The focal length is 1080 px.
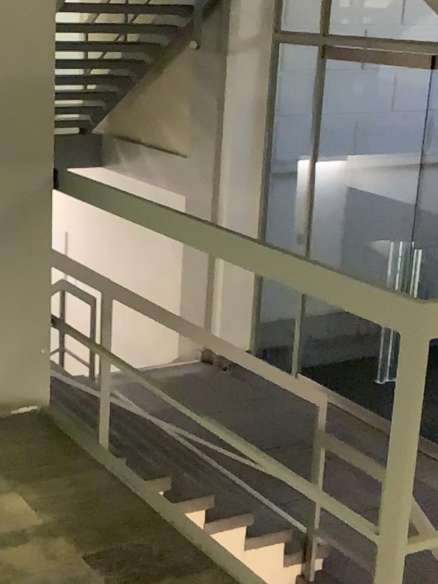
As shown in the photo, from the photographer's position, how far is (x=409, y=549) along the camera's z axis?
2525 millimetres

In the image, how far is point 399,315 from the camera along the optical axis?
94.2 inches

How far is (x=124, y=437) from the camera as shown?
351cm

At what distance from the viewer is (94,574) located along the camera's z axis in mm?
2856

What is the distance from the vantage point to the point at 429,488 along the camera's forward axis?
2751 mm

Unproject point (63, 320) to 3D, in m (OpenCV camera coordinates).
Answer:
(-0.55, 0.10, 3.83)

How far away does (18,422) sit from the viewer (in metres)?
3.83

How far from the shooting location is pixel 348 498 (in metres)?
2.65

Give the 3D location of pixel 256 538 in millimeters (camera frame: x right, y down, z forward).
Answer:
(97, 642, 2834)

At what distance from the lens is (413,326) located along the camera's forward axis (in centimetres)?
237

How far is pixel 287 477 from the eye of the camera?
2777mm
